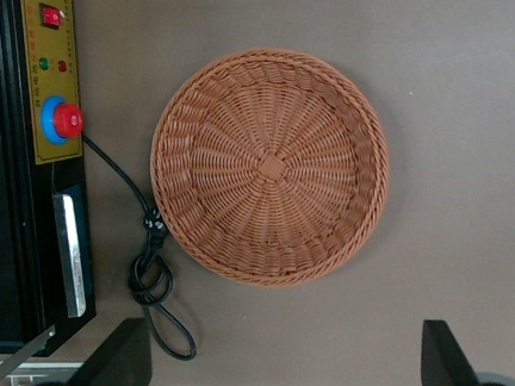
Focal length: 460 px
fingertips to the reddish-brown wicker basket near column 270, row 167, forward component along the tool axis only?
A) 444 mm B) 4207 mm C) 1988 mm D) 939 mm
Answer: A
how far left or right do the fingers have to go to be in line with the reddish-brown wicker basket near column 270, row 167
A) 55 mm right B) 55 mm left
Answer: B
